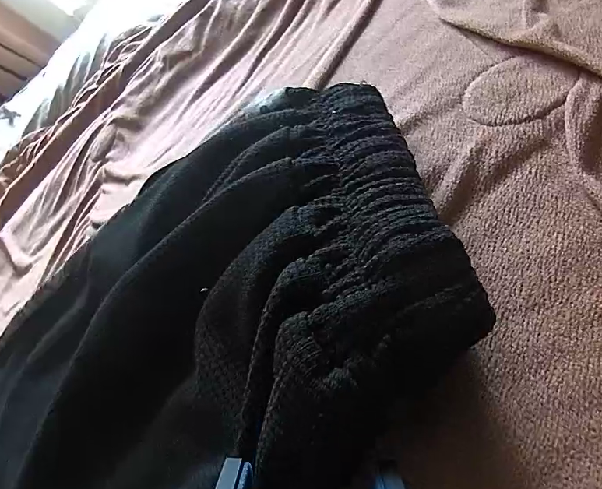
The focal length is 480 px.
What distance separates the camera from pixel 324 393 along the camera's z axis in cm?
11.0

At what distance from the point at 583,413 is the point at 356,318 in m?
0.071

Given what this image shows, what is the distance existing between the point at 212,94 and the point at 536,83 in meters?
0.316

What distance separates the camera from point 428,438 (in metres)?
0.141

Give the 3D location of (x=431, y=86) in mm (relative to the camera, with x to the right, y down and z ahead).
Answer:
(64, -83, 240)

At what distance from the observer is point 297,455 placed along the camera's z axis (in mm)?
116

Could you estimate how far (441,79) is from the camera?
0.238 metres

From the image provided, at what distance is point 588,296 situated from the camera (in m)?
0.136

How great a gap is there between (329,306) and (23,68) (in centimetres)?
182.8

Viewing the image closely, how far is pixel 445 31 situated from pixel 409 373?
0.226m

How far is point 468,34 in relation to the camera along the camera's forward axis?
248 millimetres

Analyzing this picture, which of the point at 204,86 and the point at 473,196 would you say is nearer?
the point at 473,196

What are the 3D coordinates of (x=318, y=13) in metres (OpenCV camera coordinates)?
(0.014, -0.206, 0.405)

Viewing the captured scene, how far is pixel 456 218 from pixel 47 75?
4.600 ft

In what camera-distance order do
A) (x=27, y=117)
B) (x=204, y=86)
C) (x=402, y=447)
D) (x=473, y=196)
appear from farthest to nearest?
(x=27, y=117) → (x=204, y=86) → (x=473, y=196) → (x=402, y=447)

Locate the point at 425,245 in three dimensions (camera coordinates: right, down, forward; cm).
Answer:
(3.1, 0.0, 12.3)

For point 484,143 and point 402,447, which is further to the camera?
point 484,143

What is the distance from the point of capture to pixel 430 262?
0.121 meters

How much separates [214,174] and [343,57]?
0.143 m

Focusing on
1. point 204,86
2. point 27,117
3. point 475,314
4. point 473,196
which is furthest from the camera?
point 27,117

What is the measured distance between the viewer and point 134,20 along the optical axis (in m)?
0.911

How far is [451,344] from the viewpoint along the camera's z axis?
4.41 inches

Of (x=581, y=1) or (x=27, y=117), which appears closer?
(x=581, y=1)
